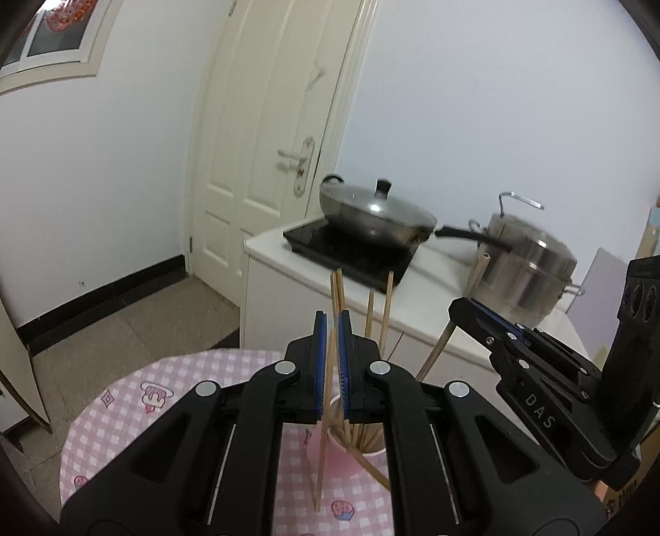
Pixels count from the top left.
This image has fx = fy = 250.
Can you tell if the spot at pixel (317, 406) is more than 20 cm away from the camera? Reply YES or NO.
NO
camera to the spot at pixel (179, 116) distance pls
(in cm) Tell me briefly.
Roughly 110.2 cm from the viewpoint.
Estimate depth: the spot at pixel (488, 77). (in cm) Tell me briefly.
57.4 cm.
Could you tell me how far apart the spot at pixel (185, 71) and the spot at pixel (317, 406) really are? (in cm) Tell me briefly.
Estimated: 161.1 cm.
